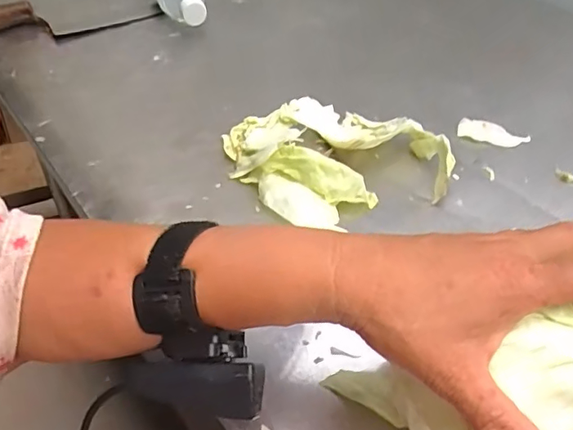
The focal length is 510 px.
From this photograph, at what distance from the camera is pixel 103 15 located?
0.715m

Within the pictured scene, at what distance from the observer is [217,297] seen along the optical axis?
261 mm

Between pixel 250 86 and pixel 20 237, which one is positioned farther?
pixel 250 86

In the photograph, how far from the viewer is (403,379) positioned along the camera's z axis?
280 millimetres

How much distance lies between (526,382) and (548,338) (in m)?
0.023

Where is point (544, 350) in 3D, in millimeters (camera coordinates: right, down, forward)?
(122, 64, 242)

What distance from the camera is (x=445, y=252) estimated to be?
247 millimetres

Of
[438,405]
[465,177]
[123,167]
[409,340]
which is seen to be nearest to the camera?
[409,340]

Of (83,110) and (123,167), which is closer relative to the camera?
(123,167)

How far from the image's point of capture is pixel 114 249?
27.6 centimetres

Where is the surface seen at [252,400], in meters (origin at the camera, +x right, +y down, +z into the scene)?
(-0.018, 0.099, 0.276)

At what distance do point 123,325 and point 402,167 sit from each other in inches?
14.25

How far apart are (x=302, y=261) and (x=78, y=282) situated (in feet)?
0.386

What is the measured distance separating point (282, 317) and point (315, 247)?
3.9cm

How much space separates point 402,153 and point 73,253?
379 millimetres

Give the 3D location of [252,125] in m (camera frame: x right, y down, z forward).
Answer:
(-0.035, -0.094, 0.537)

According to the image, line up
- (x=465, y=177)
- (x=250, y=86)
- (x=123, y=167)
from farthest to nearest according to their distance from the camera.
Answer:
(x=250, y=86) → (x=465, y=177) → (x=123, y=167)

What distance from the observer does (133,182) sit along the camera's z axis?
1.551 feet

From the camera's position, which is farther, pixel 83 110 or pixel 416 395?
pixel 83 110

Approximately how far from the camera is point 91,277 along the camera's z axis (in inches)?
10.54

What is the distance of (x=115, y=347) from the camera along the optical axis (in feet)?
0.927

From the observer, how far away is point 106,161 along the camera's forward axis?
1.600 ft

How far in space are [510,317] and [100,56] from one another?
55.7 centimetres
